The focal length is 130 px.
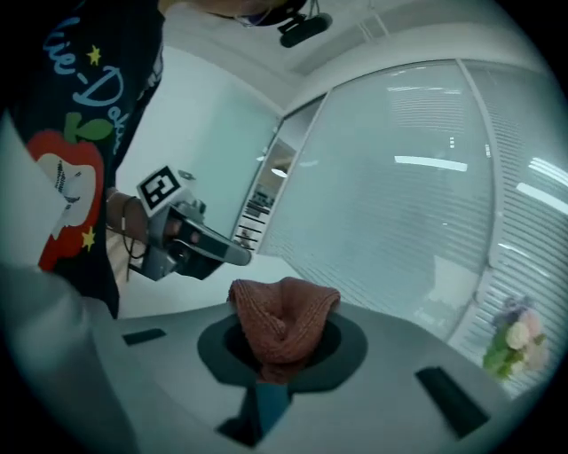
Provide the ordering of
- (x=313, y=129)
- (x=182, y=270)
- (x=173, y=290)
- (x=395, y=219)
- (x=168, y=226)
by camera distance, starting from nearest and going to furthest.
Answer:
(x=168, y=226) → (x=182, y=270) → (x=173, y=290) → (x=395, y=219) → (x=313, y=129)

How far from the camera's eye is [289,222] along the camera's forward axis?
82.1cm

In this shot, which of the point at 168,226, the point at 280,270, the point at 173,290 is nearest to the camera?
the point at 168,226

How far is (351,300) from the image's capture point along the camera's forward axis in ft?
1.353

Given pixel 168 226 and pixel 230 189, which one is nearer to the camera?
pixel 168 226

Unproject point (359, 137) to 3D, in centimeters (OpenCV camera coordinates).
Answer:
(37.6, -44.9, 56.2)

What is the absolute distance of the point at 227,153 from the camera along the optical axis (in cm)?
141.5

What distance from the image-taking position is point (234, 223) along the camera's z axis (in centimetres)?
176.4

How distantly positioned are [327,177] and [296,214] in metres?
0.268

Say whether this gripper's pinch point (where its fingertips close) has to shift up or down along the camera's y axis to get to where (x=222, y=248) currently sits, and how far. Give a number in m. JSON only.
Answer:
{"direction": "up", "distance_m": 0.025}

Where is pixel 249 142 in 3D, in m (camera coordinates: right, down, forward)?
(-0.460, -1.045, 1.488)

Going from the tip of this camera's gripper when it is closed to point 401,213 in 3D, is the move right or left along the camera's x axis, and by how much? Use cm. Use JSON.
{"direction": "right", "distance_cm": 39.0}

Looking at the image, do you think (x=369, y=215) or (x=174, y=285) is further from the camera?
(x=369, y=215)

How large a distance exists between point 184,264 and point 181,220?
6.6cm

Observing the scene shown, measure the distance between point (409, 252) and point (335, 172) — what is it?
498 mm

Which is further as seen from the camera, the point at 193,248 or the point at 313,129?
the point at 313,129

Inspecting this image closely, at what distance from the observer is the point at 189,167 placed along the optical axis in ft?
4.130

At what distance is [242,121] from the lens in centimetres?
134.3

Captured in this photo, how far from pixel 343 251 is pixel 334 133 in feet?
2.349

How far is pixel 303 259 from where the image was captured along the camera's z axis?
655mm

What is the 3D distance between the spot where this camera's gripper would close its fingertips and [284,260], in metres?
0.670

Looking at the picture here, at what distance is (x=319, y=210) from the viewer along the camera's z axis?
0.656m

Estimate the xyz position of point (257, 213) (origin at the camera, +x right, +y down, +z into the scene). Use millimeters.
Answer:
(-455, -193, 2084)

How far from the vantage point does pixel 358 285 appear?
415 millimetres

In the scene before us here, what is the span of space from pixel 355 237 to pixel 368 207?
0.129 metres

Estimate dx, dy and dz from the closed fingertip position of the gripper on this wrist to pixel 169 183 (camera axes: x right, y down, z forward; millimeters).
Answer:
(-129, -102, 15)

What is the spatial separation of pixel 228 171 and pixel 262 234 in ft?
3.284
